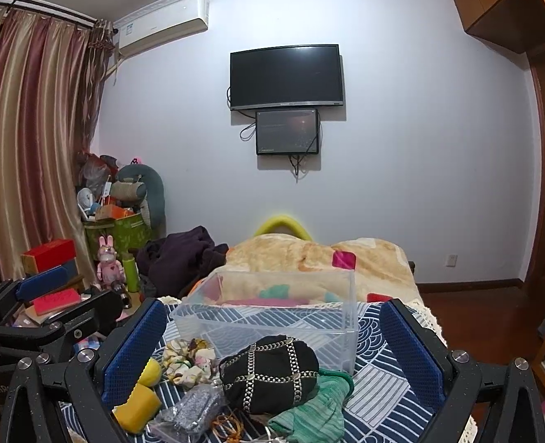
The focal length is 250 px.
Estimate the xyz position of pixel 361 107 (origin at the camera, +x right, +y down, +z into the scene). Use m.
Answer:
(0.561, -0.720, 1.425)

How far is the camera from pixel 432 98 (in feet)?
4.269

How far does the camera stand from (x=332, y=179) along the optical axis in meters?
1.565

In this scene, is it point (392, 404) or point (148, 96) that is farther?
point (148, 96)

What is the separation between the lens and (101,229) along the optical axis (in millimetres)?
1418

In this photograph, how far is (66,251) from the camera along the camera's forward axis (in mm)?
891

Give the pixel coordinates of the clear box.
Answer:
[274, 321]

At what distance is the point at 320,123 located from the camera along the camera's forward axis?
149.8cm

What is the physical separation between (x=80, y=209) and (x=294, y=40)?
6.261 feet

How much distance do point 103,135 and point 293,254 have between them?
79.68 inches

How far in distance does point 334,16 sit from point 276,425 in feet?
6.559

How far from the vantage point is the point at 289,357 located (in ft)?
0.777

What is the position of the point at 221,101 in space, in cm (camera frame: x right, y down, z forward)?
(-34.6, -81.8, 158.3)

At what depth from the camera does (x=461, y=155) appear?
52.74 inches

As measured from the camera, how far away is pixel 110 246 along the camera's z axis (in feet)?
3.272

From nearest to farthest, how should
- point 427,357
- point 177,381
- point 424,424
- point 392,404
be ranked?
point 427,357 < point 424,424 < point 392,404 < point 177,381

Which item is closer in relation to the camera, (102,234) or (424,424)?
(424,424)

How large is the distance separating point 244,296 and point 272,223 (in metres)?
1.233
